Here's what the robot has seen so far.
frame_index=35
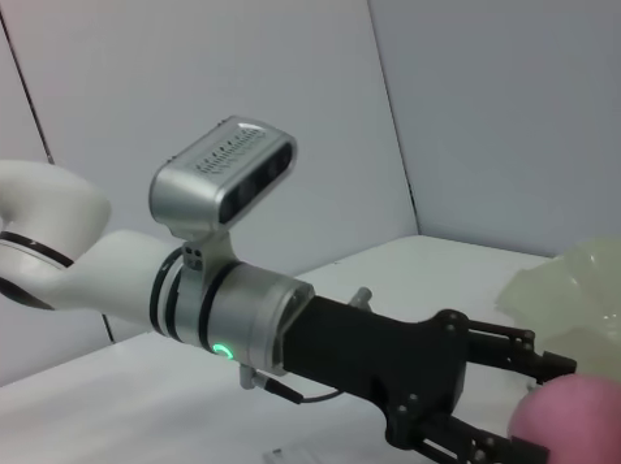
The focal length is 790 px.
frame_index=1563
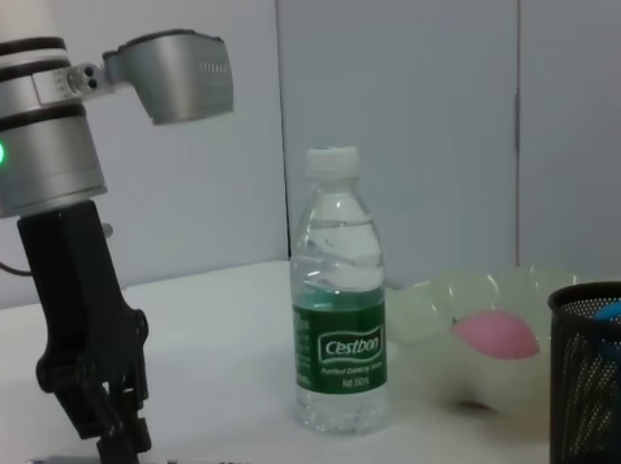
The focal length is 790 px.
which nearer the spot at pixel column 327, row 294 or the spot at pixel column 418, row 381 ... the spot at pixel column 327, row 294
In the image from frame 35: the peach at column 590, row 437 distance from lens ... 38.2cm
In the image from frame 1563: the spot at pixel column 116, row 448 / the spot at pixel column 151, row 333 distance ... 32.1cm
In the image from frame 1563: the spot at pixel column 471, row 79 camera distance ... 71.9cm
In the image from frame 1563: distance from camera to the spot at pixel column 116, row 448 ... 41.8cm
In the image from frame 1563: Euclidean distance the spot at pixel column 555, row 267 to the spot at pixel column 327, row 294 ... 27.8cm
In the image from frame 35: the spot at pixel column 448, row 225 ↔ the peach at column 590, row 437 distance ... 57.8cm
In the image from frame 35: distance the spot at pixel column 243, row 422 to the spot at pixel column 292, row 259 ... 37.9cm
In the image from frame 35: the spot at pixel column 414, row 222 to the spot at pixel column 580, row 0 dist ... 41.3cm
